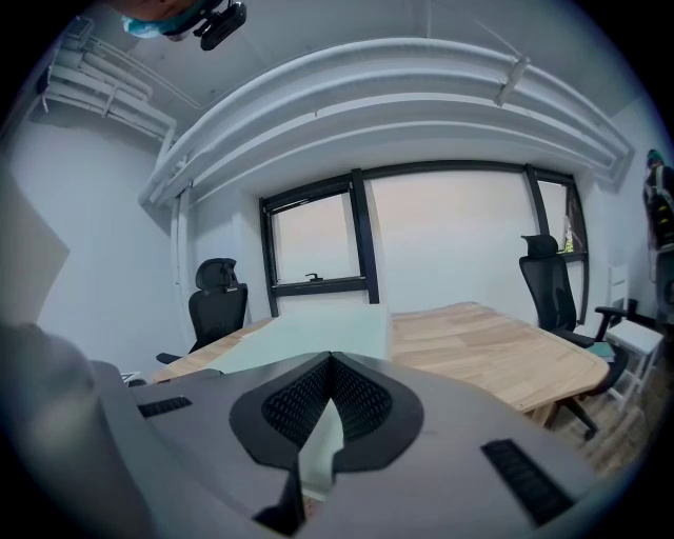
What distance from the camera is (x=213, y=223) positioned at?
117.6cm

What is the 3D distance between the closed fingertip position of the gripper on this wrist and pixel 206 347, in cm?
79.3

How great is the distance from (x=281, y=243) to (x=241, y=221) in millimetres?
374

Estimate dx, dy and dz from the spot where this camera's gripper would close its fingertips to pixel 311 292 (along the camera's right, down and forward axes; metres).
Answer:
(-0.180, 0.106, 1.124)

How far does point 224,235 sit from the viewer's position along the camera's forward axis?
1.140 m

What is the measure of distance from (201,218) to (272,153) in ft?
3.041

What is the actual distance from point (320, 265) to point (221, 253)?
0.837m

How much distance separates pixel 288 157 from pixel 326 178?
1.104 ft

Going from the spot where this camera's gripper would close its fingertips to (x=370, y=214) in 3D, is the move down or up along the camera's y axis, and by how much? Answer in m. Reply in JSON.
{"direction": "up", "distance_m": 0.474}

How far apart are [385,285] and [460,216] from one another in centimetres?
75.5

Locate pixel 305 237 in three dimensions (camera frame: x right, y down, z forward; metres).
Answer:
(-0.237, -0.279, 1.264)

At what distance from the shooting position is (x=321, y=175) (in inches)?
43.76

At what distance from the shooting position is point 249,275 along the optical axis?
112.5 cm

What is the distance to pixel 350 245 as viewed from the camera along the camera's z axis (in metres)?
1.174

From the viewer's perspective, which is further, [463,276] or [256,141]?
[463,276]

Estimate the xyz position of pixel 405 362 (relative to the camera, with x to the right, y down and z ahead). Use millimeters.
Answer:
(187, 240, 369)

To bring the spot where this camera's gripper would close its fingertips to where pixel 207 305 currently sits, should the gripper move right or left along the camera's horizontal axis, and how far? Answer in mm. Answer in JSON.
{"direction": "left", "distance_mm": 637}

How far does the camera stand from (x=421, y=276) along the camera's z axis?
1041mm

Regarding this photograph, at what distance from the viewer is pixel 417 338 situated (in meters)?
0.486

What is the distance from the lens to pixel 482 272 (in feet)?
3.001

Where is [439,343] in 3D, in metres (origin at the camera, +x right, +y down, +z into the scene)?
(0.324, 0.223, 0.419)

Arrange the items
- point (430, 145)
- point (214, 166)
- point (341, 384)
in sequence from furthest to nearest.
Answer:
point (214, 166) > point (430, 145) > point (341, 384)

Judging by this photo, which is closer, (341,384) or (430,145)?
(341,384)

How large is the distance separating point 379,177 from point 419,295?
3.020 ft

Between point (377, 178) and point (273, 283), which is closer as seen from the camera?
point (377, 178)

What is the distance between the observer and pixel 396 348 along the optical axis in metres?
0.449

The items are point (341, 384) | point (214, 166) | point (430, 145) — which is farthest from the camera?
point (214, 166)
